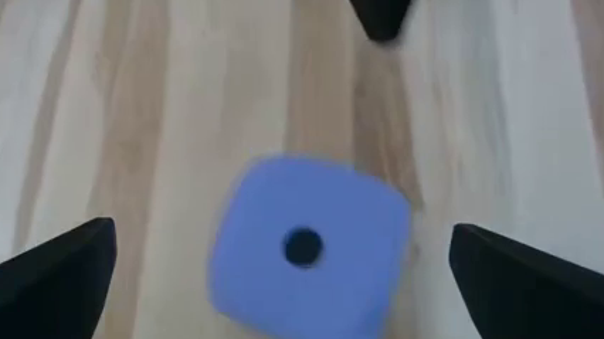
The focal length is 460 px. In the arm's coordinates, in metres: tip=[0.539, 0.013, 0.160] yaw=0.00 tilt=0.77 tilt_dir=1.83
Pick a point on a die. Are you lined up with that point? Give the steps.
Die: pixel (311, 256)
Going straight down, the gripper lands at: (317, 283)
Error right in the image ≈ -0.002 m
Error up in the image ≈ 0.011 m
Image right, in the arm's axes = (cos(yaw), sin(yaw)) = (cos(0.00), sin(0.00)) = (1.000, 0.000)
Image up, in the arm's axes = (-sin(yaw), cos(yaw)) = (0.000, 1.000)
Move = error right × image right + error up × image up = -0.002 × (1.000, 0.000) + 0.011 × (0.000, 1.000) = (-0.002, 0.011) m
Goal = tip + move = (0.539, 0.013) + (-0.002, 0.011) = (0.537, 0.024) m
Distance to move = √((-0.002)² + 0.011²) = 0.011 m
Lined up (within 0.02 m)? 0.011 < 0.02, so yes
